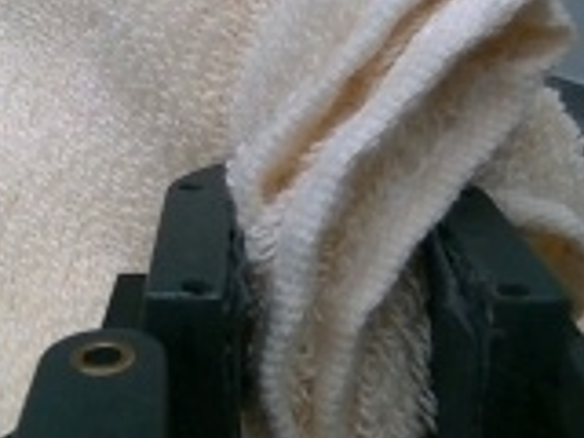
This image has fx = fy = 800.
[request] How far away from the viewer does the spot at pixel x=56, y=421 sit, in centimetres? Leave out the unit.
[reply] 6.1
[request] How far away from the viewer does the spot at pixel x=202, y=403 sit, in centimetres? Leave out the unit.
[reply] 7.7
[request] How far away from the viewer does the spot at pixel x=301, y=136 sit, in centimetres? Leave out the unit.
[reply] 8.6
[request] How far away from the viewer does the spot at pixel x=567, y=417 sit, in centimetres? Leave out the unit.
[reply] 7.1
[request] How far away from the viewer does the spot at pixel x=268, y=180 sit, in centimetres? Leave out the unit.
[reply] 8.7
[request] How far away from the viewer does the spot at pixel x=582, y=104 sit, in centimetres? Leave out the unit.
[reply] 150.4
